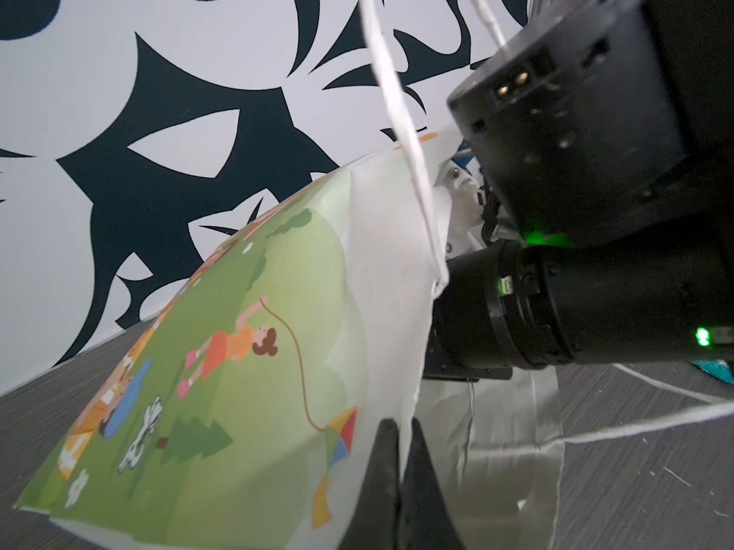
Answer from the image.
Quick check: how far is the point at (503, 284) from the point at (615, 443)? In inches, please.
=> Approx. 8.5in.
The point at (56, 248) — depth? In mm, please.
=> Approx. 356mm.
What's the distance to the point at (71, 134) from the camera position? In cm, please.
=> Approx. 31.5cm.
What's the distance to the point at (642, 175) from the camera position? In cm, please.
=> Approx. 7.0cm.
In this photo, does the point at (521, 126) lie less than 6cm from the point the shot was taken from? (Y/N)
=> N.
